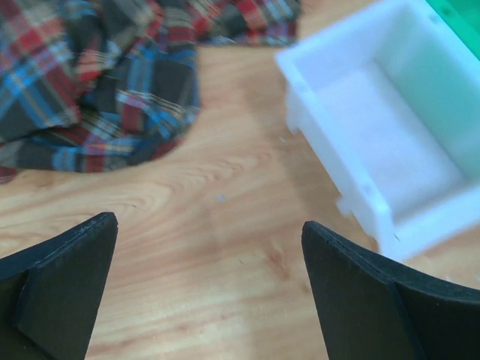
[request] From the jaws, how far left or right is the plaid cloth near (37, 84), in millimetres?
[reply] left: 170 millimetres
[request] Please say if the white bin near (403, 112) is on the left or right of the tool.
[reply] right
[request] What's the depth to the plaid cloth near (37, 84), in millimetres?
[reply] 310 millimetres
